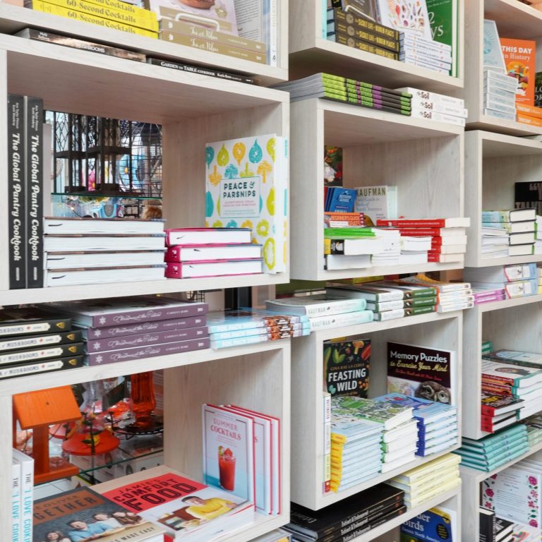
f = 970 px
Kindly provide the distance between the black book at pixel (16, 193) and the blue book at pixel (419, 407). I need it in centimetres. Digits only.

94.5

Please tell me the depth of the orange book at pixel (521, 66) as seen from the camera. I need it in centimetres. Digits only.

210.0

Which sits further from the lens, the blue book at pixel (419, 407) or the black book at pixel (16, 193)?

blue book

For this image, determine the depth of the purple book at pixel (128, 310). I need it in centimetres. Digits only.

130.1

